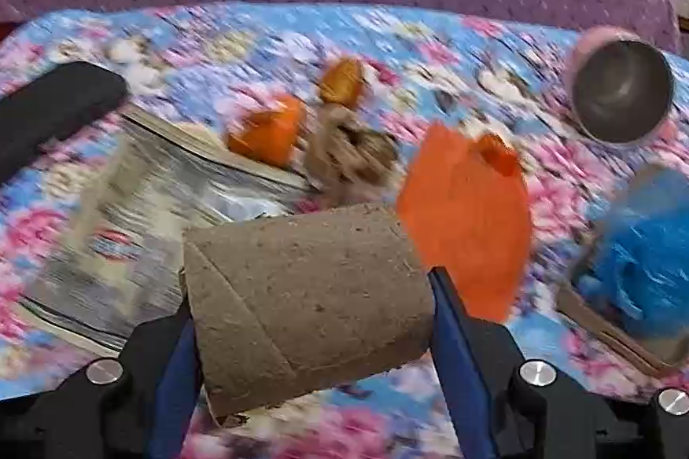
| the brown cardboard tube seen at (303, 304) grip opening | 52 millimeters. |
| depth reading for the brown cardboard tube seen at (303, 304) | 102 millimeters. |
